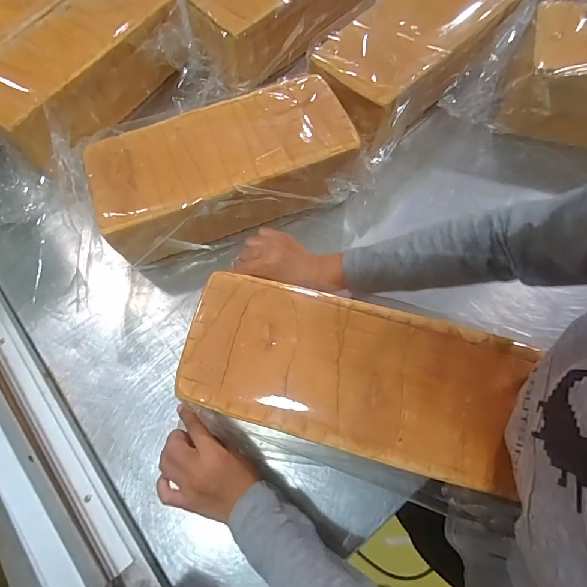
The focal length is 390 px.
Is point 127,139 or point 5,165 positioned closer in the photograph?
point 127,139

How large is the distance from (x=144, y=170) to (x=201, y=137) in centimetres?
8.6

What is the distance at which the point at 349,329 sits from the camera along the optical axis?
41.0cm

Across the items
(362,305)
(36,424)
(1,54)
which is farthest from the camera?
(1,54)

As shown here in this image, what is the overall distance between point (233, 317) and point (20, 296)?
14.29 inches

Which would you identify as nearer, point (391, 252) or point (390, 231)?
point (391, 252)

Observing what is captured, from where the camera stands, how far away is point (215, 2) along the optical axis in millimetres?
550

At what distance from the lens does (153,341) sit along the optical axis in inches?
21.05

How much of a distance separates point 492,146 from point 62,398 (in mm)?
737

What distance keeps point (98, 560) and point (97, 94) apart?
61.1cm

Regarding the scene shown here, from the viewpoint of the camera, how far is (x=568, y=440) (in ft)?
0.859

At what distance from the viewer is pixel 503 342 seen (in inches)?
16.29

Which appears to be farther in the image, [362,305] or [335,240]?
[335,240]

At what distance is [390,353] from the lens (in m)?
0.407

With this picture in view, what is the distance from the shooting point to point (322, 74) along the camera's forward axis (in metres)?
0.521

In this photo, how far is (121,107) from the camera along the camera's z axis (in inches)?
24.50

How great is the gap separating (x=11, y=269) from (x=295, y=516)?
520mm

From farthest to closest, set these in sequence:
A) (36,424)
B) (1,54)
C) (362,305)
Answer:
(1,54) → (36,424) → (362,305)

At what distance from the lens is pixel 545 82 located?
0.519 m

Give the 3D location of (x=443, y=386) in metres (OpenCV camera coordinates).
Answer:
(0.140, 0.086, 0.402)

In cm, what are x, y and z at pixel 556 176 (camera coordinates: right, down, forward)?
(40.2, -18.6, 63.7)

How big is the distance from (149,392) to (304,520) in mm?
240

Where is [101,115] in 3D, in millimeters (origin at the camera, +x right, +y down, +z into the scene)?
(-315, -291, 586)
